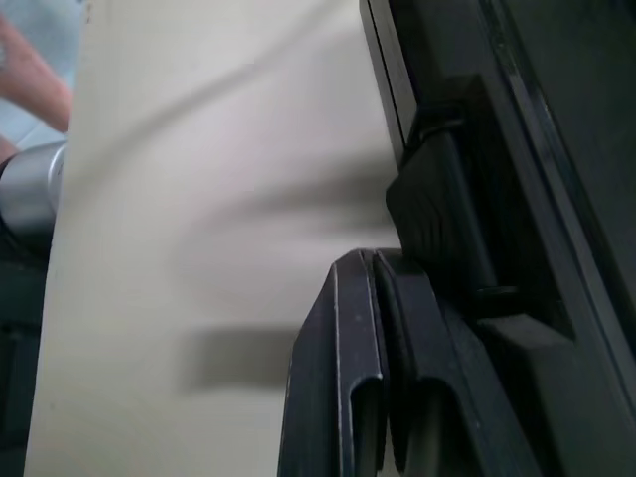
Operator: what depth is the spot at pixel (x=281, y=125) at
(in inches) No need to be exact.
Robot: Approximately 5 in.
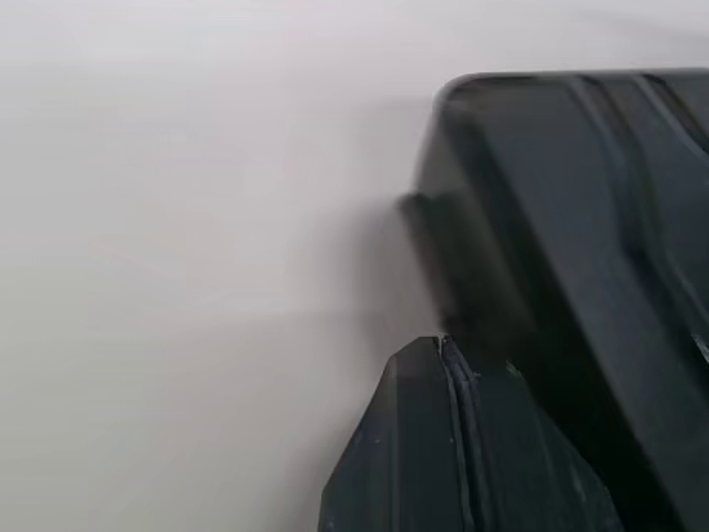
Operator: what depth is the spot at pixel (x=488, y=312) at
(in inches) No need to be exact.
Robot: Approximately 4 in.
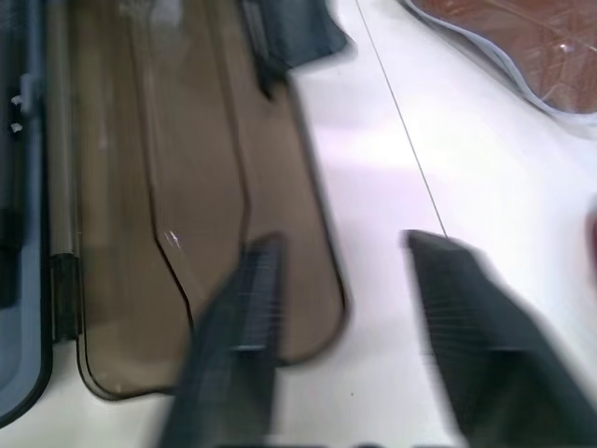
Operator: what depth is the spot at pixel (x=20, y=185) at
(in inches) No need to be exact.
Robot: Approximately 5 in.
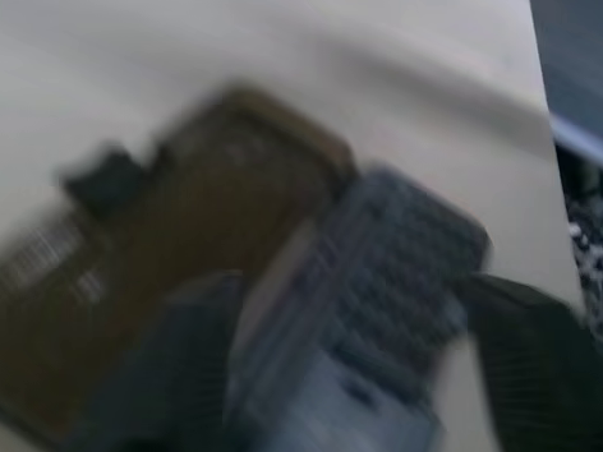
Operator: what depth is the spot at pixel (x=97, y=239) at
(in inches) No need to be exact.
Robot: Approximately 8 in.
